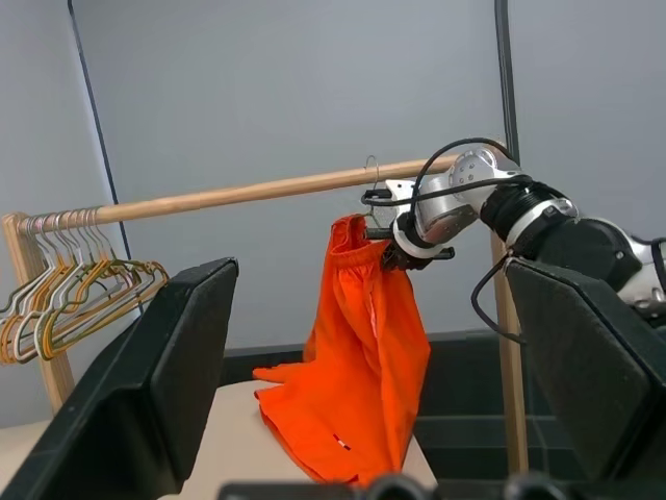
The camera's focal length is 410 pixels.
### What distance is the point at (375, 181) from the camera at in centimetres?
65.2 cm.

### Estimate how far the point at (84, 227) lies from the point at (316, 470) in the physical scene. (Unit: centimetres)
47.8 cm.

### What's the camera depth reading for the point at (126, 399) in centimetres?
6.2 cm.

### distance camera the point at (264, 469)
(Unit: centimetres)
44.6 cm.

